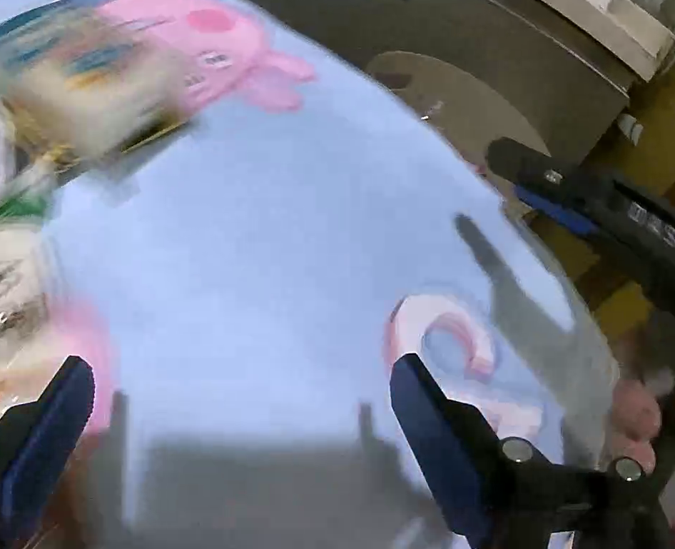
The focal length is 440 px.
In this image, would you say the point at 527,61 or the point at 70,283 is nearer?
the point at 70,283

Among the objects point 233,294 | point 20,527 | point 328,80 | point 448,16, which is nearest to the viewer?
point 20,527

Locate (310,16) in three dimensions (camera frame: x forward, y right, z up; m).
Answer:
(0.563, -0.024, 0.376)

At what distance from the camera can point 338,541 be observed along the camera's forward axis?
144 mm

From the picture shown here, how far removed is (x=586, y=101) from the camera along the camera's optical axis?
544 mm

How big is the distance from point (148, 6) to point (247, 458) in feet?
1.005

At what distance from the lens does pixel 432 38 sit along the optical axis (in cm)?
54.7

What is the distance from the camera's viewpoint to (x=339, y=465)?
16.0 cm

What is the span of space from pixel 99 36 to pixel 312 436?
203 millimetres

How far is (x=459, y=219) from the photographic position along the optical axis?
25.5cm

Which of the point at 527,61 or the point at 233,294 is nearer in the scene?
the point at 233,294

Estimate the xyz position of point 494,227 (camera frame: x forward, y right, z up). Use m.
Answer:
(0.265, 0.101, 0.028)

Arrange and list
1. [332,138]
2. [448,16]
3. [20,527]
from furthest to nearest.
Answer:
1. [448,16]
2. [332,138]
3. [20,527]

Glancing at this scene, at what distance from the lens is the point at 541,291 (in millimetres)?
259

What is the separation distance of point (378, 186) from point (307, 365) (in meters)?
0.114

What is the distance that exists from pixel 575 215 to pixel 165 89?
0.191 metres

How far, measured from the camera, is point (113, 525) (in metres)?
0.114

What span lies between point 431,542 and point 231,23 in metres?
0.338

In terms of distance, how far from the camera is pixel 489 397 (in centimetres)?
20.7

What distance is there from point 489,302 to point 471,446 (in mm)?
167

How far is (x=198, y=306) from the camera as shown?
0.545ft

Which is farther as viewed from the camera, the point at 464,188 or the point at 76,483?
the point at 464,188

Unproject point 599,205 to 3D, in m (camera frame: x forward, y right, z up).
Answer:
(0.146, 0.103, 0.023)
